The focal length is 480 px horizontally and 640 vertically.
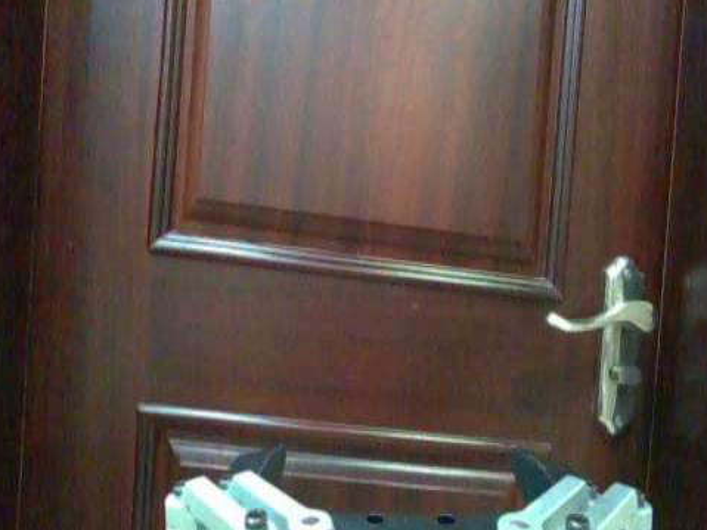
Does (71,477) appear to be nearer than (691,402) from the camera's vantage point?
No

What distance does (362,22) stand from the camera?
0.513m

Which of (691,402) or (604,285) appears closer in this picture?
(691,402)

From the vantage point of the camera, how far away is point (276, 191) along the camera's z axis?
0.505m

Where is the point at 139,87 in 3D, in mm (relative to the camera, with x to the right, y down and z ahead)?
(-218, -135, 503)

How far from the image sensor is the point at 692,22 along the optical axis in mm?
497

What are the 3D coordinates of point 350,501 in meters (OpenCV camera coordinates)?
(-0.003, 0.187, 0.493)

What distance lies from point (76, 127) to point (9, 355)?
0.588ft

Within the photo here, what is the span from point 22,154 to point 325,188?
0.291 m

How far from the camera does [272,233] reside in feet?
1.651

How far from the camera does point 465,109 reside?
0.513 metres

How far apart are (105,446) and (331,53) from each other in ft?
1.262

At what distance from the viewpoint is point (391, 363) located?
0.500 meters

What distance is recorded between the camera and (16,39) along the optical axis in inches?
18.17

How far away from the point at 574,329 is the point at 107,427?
479 mm

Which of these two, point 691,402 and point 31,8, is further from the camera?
point 31,8

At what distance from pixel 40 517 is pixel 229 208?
0.305 metres

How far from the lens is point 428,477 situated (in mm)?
497

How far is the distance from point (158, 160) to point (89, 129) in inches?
2.83

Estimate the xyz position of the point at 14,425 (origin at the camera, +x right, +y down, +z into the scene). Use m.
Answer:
(-0.334, 0.119, 0.474)

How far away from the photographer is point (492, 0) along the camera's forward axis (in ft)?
1.697
